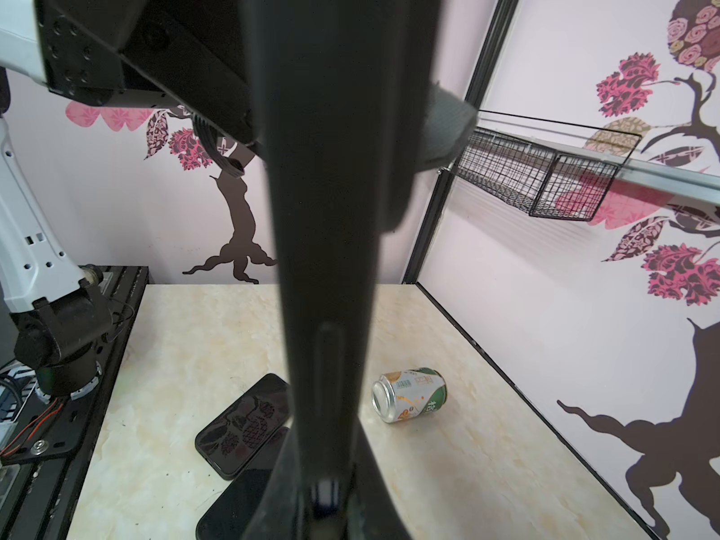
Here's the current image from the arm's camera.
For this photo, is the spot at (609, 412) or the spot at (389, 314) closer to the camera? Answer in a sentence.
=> The spot at (609, 412) sits closer.
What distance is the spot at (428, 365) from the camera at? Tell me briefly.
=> Estimated at 64.3 centimetres.
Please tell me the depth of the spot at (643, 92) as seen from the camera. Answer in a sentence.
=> It's 51.7 centimetres away.
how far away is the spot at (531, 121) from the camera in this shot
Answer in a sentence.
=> It's roughly 66.2 centimetres from the lens.
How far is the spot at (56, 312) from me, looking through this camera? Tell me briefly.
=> Somewhere near 31.3 centimetres.
